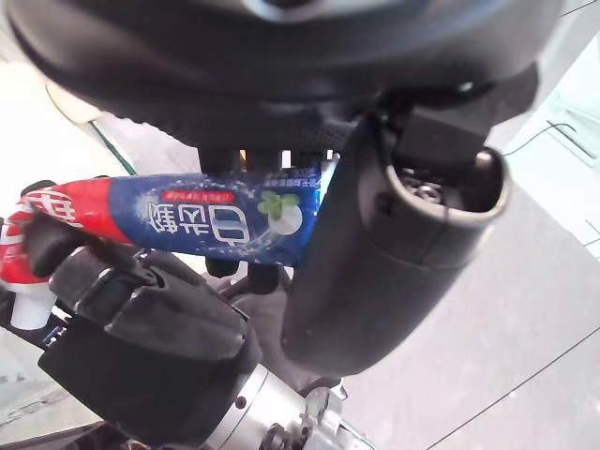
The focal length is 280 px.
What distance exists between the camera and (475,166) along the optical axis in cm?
5.6

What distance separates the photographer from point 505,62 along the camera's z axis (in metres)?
0.04

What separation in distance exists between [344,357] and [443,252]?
0.05 meters

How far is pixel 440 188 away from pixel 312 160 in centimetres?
4.5

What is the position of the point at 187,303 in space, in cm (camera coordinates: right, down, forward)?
(-5.2, 3.1, 13.0)

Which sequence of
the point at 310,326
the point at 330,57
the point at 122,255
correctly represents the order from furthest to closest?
the point at 122,255 → the point at 310,326 → the point at 330,57

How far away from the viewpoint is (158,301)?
0.400 feet

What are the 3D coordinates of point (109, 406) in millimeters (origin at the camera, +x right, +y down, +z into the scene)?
(-99, 89, 146)

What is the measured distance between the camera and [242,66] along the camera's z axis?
0.04 meters

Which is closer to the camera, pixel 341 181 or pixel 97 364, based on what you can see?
pixel 341 181

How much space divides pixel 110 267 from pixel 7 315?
7.6 centimetres

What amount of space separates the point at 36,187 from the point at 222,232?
116 mm

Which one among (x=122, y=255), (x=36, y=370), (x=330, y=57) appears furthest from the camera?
(x=36, y=370)

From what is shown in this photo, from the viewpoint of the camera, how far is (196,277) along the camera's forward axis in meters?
0.15

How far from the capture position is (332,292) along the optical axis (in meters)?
0.08

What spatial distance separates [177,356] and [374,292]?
10.4cm

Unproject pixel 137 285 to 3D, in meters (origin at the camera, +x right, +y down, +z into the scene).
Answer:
(-0.069, 0.022, 0.120)

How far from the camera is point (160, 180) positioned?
10.9 centimetres

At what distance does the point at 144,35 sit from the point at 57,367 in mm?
179

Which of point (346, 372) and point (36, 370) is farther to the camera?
point (36, 370)

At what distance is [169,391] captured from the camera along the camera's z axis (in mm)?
141

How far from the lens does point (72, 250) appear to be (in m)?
0.12

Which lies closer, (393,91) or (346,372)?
(393,91)
